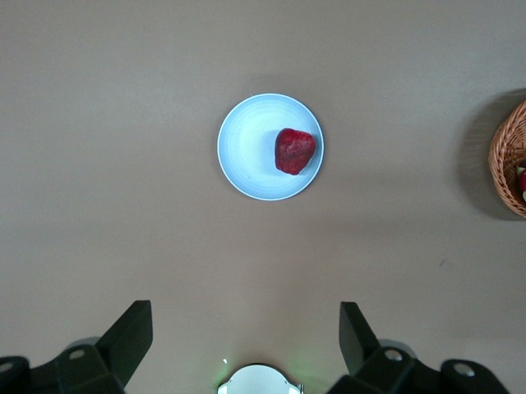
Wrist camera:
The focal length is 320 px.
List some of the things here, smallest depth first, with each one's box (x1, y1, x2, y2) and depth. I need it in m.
1. brown wicker basket: [489, 101, 526, 218]; 0.562 m
2. red apple: [275, 128, 316, 175]; 0.569 m
3. light blue plate: [218, 94, 324, 200]; 0.617 m

